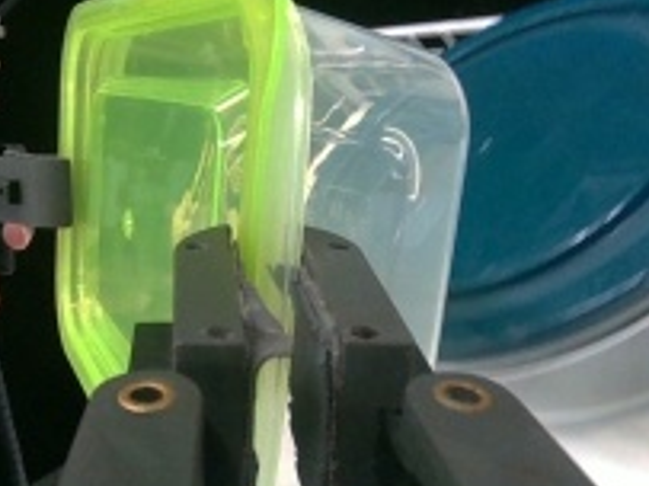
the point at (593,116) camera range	21.3 cm.
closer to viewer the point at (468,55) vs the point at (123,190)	The point at (123,190).
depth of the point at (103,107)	19.6 cm.
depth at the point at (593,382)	20.1 cm.
